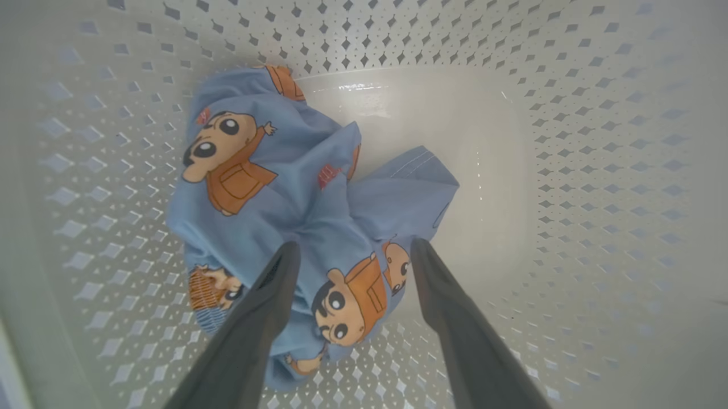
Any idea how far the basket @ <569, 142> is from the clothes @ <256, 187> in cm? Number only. 18.5
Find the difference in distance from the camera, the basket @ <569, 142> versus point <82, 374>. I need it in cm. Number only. 7.8
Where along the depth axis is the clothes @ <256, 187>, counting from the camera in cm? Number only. 12.5
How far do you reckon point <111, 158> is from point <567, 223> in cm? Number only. 25.4
